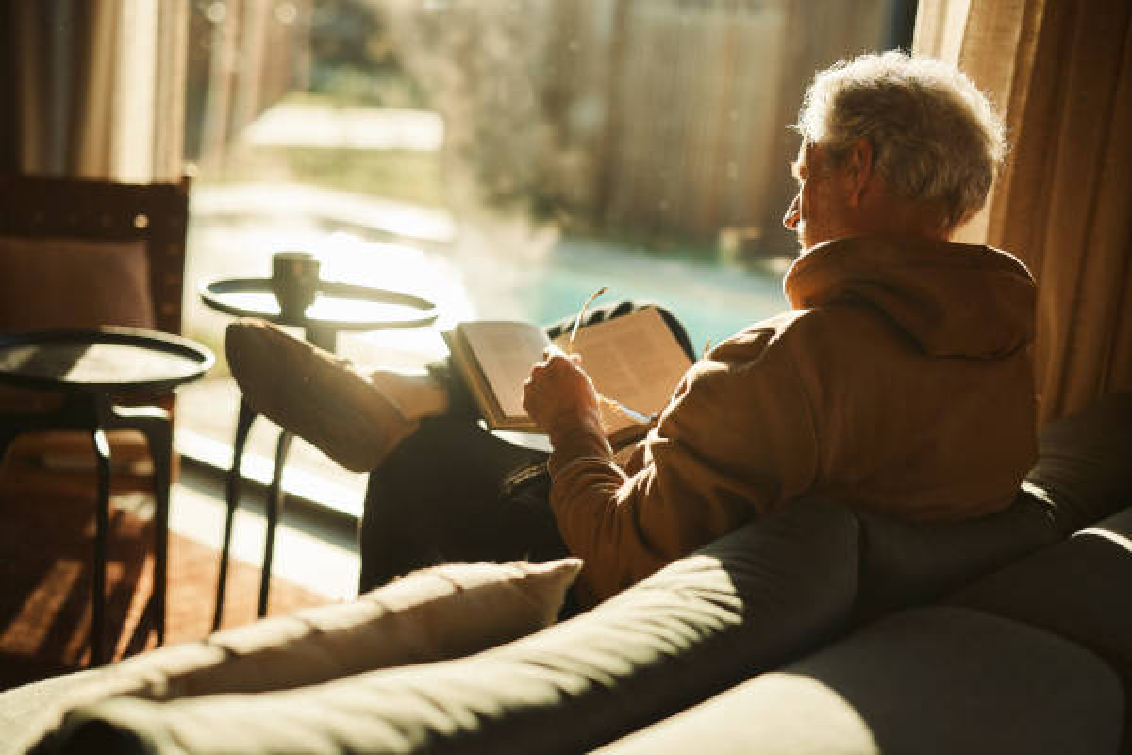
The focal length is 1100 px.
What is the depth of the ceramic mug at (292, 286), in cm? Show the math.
Edge pixels: (296, 251), (296, 321)
Actual span ≈ 12.8 cm
Span in the image = 321 − 251 = 70 px
Distance from the camera = focal length × actual span ÷ span in the image = 1100 × 12.8 ÷ 70 = 201.1 cm
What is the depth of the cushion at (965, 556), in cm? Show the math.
Edge pixels: (858, 574), (1056, 507)
Actual span ≈ 20.9 cm
Span in the image = √((1056 − 858)² + (574 − 507)²) = 209 px
Distance from the camera = focal length × actual span ÷ span in the image = 1100 × 20.9 ÷ 209 = 110.0 cm
